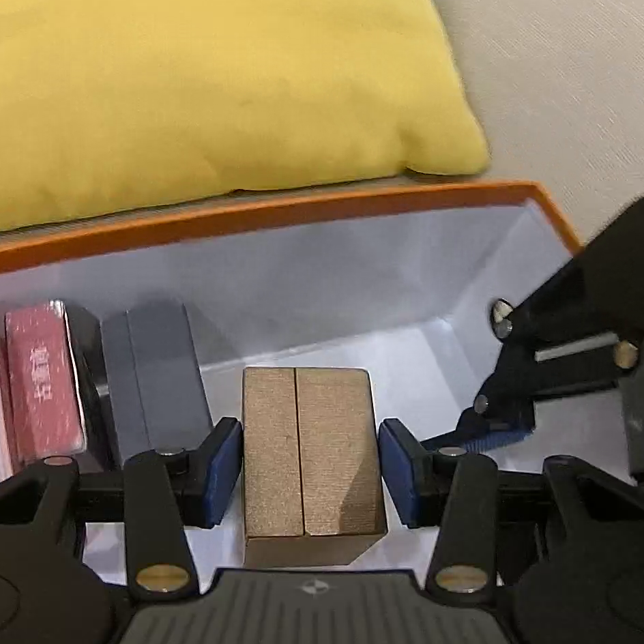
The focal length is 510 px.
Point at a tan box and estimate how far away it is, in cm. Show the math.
Location: (312, 492)
Opposite edges: (243, 467), (378, 466)
Apparent span = sqrt((378 - 243)**2 + (467 - 466)**2) = 135 px
Real span ~ 3.6 cm
Depth = focal length * real span / apparent span = 510 * 3.6 / 135 = 13.6 cm
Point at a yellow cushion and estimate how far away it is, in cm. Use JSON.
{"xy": [115, 30], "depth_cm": 23.8}
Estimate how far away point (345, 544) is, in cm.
12.5
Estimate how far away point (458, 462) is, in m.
0.099
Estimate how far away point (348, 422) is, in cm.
13.7
